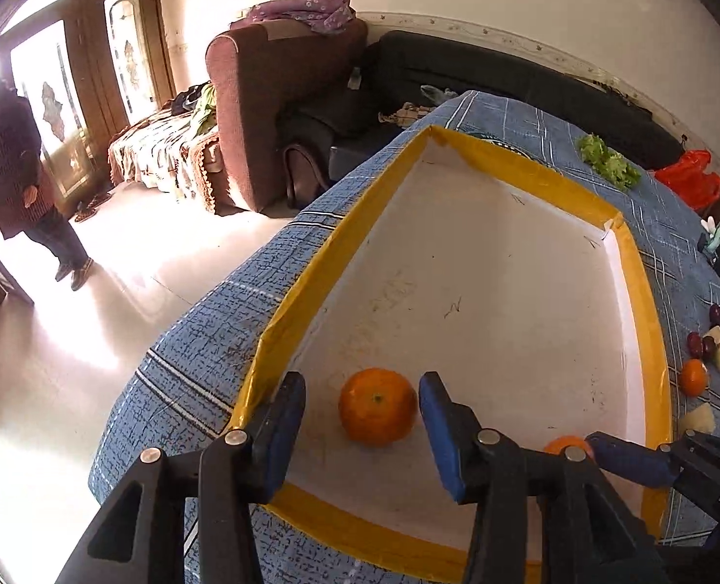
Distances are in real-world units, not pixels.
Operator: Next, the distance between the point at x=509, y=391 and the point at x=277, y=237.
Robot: Around 187mm.
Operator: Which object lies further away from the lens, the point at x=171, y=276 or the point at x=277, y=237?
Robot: The point at x=171, y=276.
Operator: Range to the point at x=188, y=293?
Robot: Around 1142mm.
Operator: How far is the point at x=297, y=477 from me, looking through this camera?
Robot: Around 115mm.
